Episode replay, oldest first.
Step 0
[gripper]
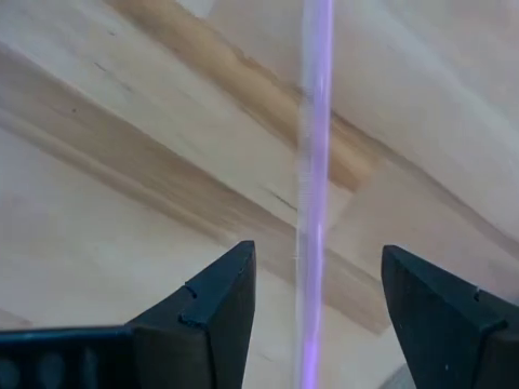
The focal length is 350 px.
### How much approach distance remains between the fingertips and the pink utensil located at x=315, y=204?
Still 34 mm.

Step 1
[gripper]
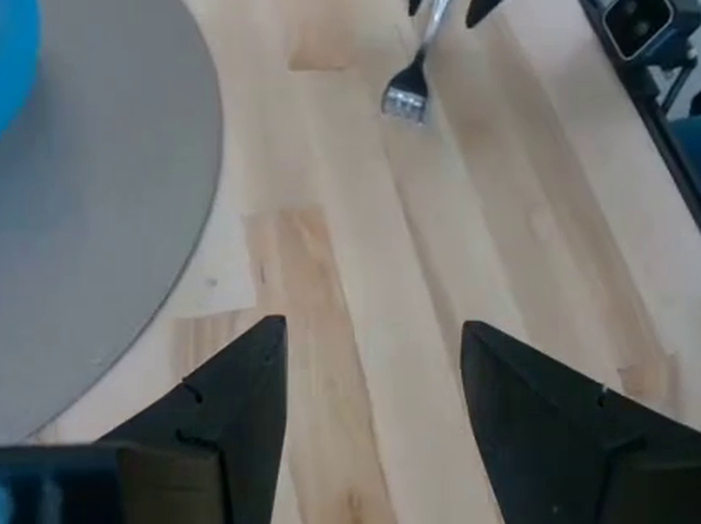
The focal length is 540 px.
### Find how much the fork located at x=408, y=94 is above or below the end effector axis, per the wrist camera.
Estimate: 34 mm up.

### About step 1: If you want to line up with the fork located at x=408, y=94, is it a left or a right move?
Looks like right.

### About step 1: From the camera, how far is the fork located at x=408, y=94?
I'd say 294 mm.

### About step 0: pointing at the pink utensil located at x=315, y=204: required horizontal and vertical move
Translate 1 mm to the left and 5 mm up.

